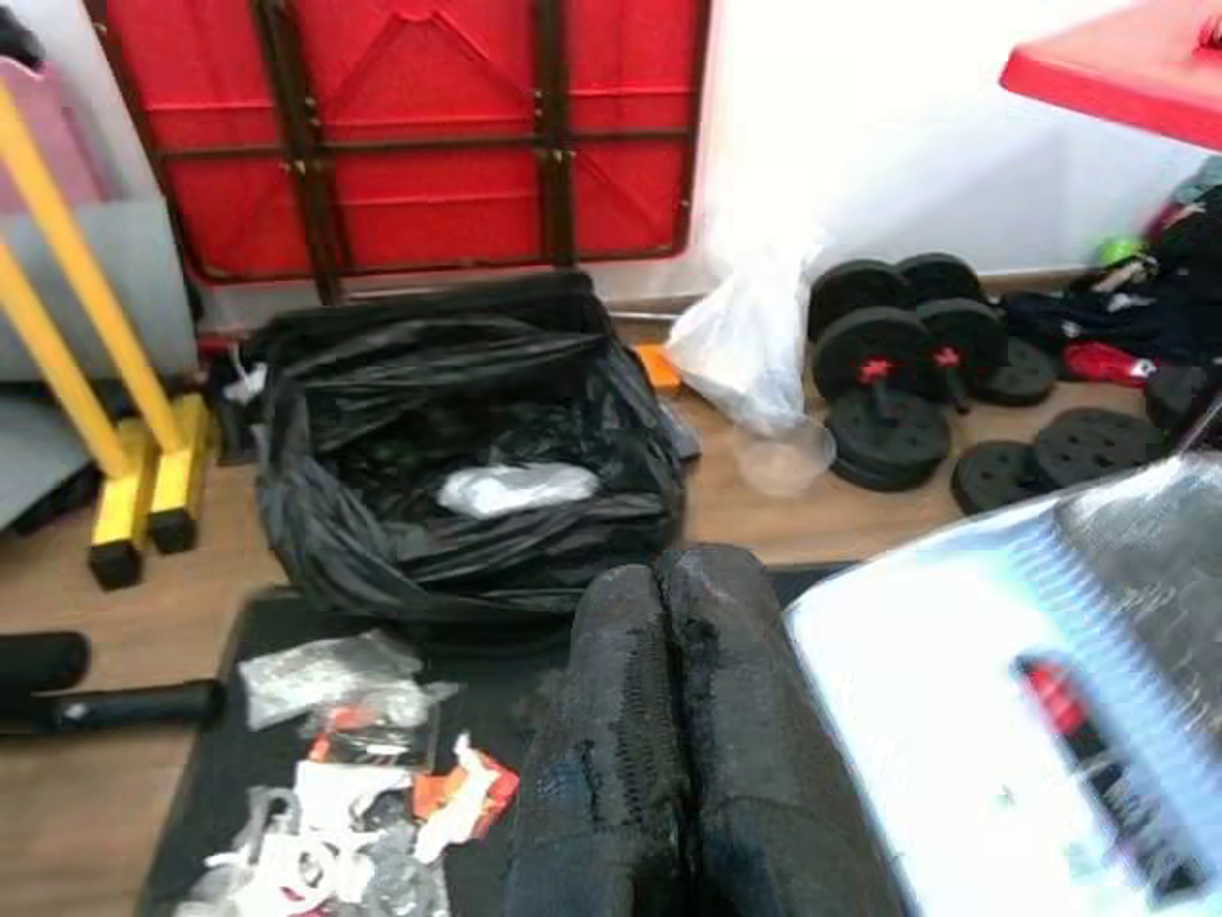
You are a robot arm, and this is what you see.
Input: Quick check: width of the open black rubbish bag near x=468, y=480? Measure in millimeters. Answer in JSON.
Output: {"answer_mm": 503}
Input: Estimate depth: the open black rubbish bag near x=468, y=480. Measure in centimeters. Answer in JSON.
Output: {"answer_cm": 103.9}
